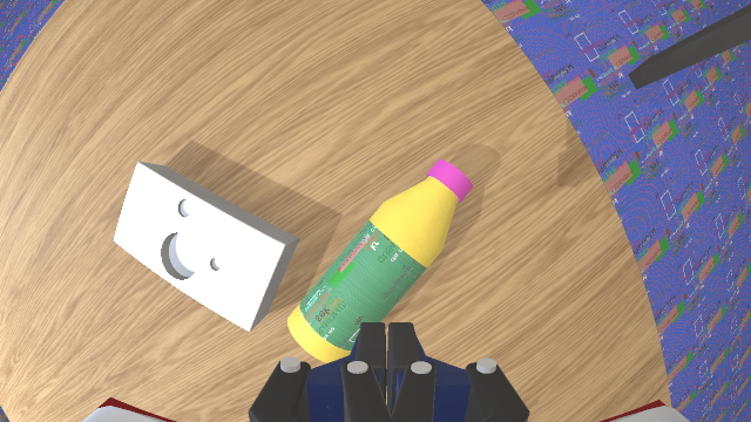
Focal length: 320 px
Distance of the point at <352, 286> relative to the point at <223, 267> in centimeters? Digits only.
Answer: 9.0
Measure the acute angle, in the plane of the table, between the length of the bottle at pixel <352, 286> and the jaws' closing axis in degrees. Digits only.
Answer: 51
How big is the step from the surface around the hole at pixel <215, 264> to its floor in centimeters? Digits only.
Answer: 0.3
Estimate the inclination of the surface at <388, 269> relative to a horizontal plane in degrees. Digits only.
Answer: 5
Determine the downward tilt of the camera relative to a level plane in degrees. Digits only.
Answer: 89
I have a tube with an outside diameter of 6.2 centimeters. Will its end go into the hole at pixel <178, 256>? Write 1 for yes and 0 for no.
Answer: 0
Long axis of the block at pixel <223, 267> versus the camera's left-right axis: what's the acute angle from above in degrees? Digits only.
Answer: 26
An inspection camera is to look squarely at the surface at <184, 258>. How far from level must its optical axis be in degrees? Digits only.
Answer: 90
